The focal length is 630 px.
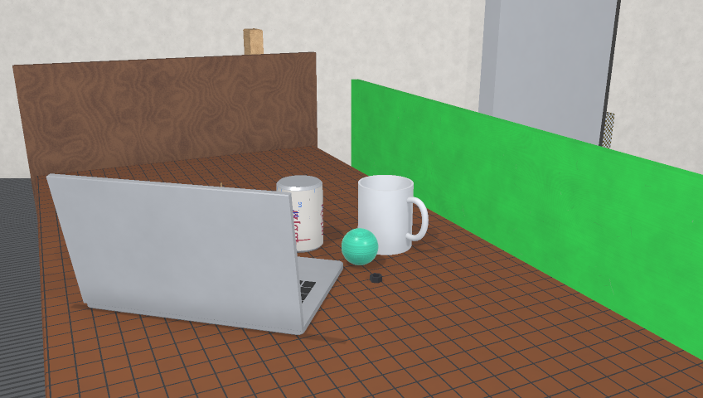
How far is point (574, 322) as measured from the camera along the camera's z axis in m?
0.807

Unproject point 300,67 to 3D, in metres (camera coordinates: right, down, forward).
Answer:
(-0.131, -0.338, 1.633)

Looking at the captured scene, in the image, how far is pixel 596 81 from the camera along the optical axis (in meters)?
2.029

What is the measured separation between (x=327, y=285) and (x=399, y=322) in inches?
4.96

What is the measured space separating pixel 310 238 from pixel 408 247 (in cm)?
15.9

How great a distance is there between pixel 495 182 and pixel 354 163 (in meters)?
0.626

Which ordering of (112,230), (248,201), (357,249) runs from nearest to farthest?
(248,201) < (112,230) < (357,249)

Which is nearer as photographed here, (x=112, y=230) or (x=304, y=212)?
(x=112, y=230)

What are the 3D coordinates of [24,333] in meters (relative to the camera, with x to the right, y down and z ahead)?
(-1.244, 0.512, 2.411)

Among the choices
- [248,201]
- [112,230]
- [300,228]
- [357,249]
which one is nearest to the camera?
[248,201]

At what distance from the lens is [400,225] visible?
3.286 feet

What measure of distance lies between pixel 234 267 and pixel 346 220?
432 millimetres

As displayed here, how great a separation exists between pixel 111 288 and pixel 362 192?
1.297 ft

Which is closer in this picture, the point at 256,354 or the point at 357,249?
the point at 256,354

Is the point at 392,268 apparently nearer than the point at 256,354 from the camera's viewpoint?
No

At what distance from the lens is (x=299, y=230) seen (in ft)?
3.292

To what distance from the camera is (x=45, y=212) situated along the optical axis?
1.198 m

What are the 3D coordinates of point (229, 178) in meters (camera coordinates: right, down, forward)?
(-0.273, -0.045, 1.413)

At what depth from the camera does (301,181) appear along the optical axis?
3.333ft

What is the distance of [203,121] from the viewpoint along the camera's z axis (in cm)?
156.3

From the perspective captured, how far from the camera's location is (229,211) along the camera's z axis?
711 millimetres

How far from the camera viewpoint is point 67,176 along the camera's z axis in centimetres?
74.8

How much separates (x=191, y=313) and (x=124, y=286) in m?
0.093
